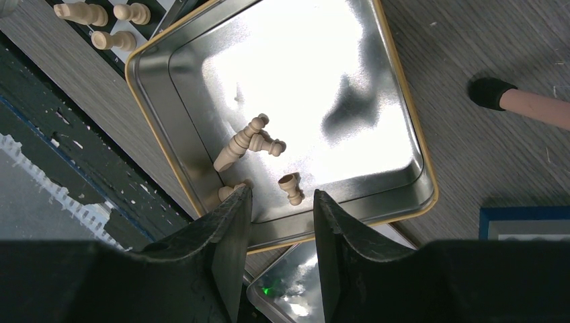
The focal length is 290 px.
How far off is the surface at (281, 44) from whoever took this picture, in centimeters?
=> 23.2
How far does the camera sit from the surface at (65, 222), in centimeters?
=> 38.0
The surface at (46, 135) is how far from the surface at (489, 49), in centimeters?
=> 44.8
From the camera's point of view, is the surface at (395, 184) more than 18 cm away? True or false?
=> true
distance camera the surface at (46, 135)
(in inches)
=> 13.3
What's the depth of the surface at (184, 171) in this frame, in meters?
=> 0.245
